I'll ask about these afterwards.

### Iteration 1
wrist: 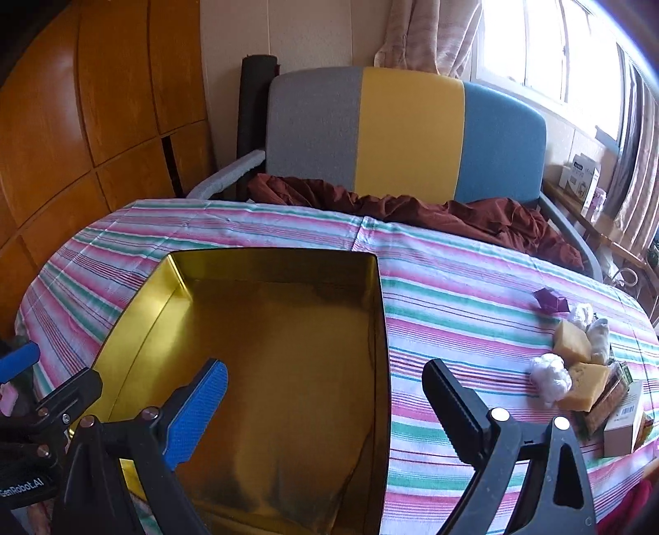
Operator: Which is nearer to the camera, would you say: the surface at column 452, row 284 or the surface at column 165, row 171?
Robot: surface at column 452, row 284
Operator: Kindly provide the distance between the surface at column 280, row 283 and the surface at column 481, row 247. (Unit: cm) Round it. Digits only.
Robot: 35
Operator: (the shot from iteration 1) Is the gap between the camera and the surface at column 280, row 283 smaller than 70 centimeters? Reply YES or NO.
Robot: YES

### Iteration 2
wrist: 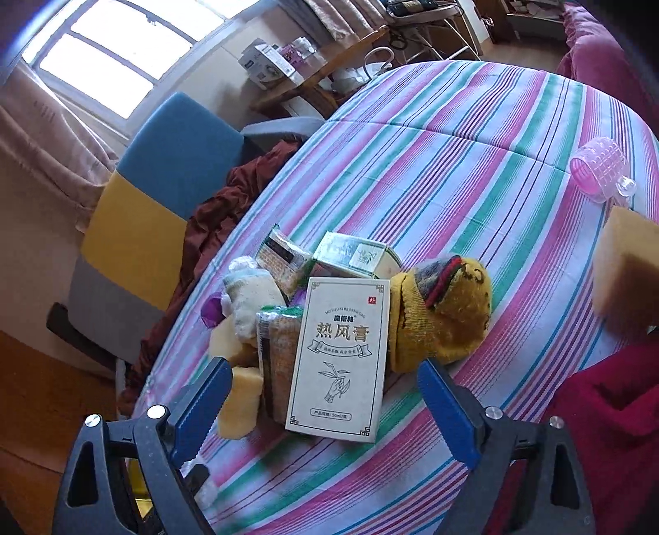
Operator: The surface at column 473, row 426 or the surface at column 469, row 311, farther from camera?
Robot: surface at column 469, row 311
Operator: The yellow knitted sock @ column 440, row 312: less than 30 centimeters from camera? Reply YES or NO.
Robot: YES
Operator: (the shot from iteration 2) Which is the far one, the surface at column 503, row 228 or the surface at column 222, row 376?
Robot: surface at column 503, row 228

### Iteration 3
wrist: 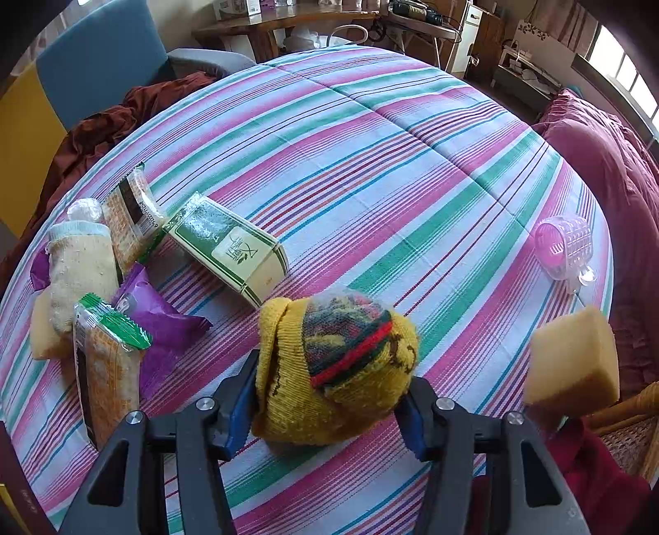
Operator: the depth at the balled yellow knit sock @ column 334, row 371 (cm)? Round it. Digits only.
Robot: 8
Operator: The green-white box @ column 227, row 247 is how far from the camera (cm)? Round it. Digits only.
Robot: 13
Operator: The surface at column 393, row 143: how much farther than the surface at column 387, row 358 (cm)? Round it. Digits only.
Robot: 11
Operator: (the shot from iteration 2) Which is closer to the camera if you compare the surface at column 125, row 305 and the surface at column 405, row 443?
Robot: surface at column 405, row 443

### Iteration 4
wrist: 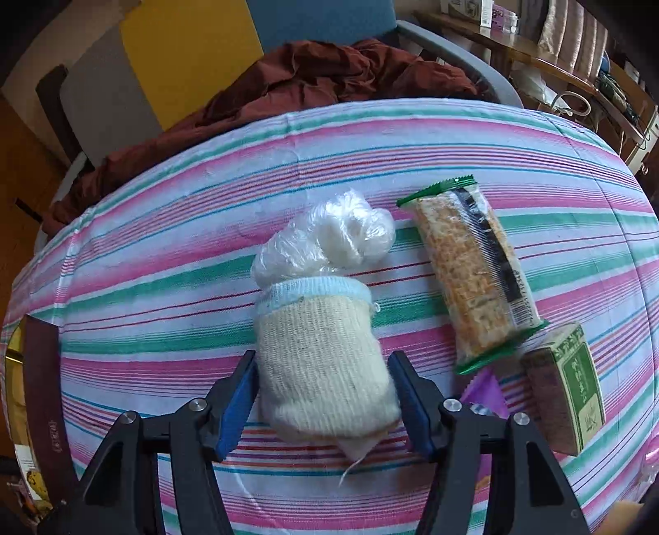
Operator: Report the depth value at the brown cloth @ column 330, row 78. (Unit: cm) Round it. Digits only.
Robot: 30

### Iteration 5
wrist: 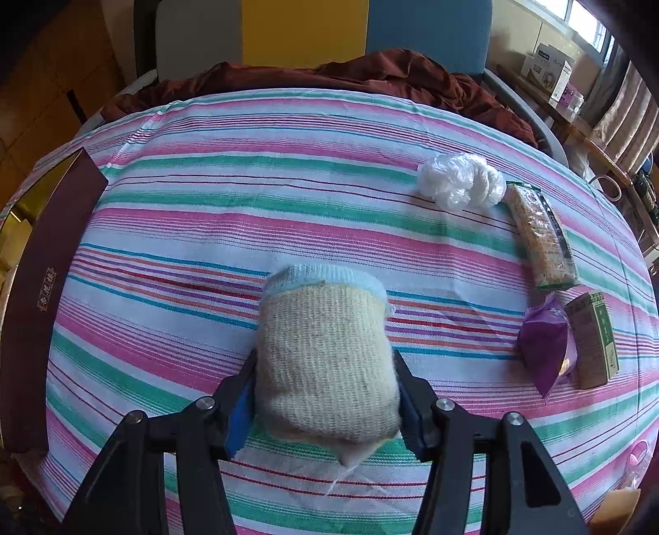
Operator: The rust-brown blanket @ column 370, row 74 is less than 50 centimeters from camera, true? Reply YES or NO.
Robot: YES
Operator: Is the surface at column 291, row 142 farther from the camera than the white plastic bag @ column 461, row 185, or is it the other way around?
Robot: surface at column 291, row 142
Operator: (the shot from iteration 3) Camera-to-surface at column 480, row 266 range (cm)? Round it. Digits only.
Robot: 15
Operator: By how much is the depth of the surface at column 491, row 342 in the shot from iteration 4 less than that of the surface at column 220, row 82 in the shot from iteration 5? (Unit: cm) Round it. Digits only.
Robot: 15
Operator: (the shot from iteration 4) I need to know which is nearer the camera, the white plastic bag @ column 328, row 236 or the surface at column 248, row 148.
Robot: white plastic bag @ column 328, row 236
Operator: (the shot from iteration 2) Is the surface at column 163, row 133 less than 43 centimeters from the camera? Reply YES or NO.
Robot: NO
